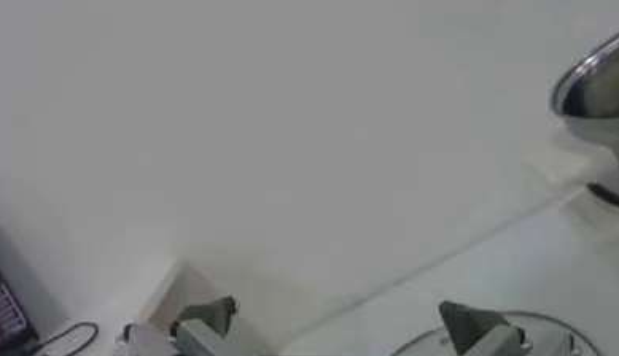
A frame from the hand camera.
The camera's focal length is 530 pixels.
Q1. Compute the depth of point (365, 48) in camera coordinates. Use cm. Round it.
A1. around 69 cm

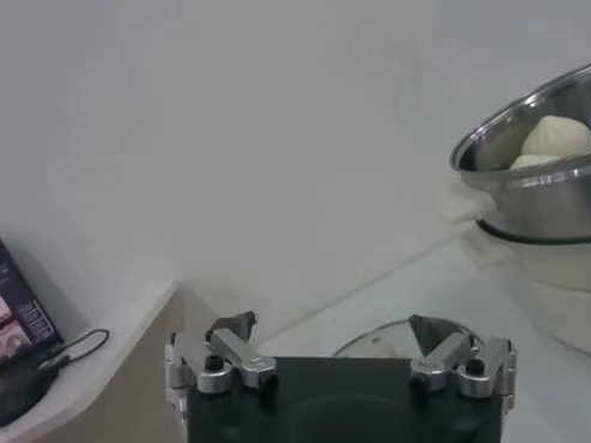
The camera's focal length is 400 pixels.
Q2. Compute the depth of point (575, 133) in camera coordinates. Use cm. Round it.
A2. around 43 cm

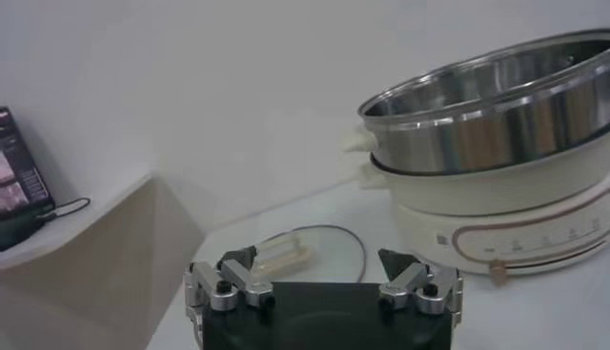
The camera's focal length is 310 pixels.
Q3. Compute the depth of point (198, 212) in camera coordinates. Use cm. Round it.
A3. around 83 cm

